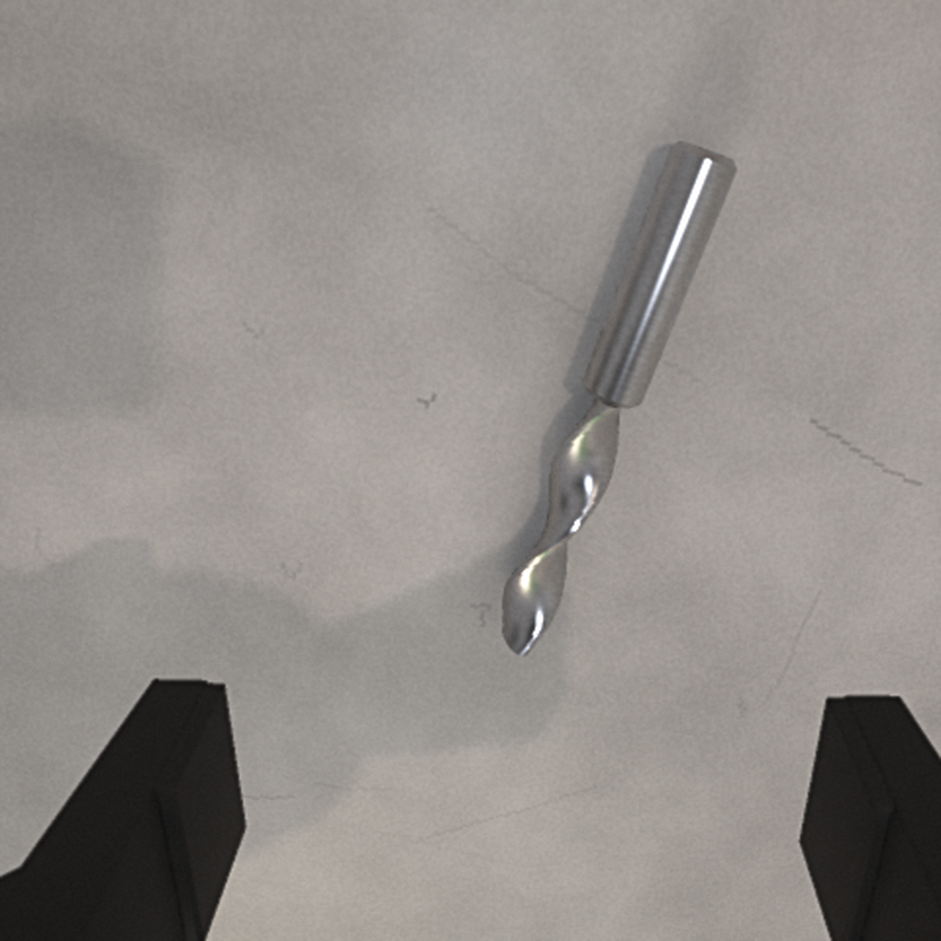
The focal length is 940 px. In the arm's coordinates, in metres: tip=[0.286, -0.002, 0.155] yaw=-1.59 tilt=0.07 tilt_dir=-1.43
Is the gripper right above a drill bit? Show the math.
Drill bit: at (620, 373)
Spot straight below the gripper: (499, 491)
Error right in the picture ≈ 0.019 m
Error up in the picture ≈ 0.025 m
Picture right, in the arm's axes = (cos(yaw), sin(yaw)) = (cos(-1.59), sin(-1.59)) = (-0.019, -1.000)
Picture up, in the arm's axes = (-sin(yaw), cos(yaw)) = (1.000, -0.019)
Move = error right × picture right + error up × picture up = 0.019 × (-0.019, -1.000) + 0.025 × (1.000, -0.019) = (0.025, -0.019) m
Target = tip + move = (0.286, -0.002) + (0.025, -0.019) = (0.311, -0.021) m
Length of the move = √(0.025² + (-0.019)²) = 0.031 m
Lined up (within 0.02 m)? 0.031 ≥ 0.02, so no
